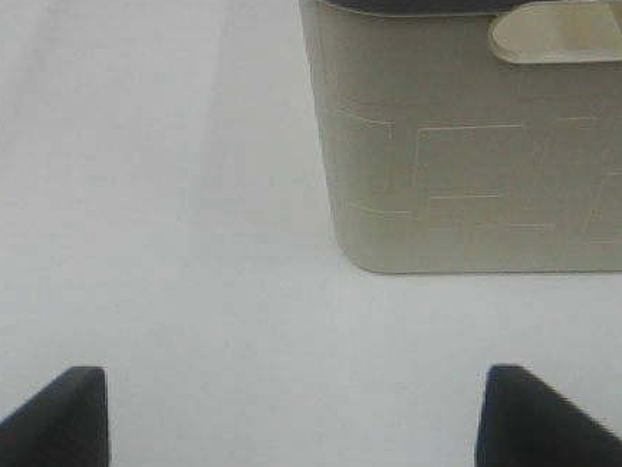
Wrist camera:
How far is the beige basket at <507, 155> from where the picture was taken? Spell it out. Fourteen inches.
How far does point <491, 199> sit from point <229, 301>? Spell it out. Six inches.
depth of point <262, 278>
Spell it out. Seventeen inches.
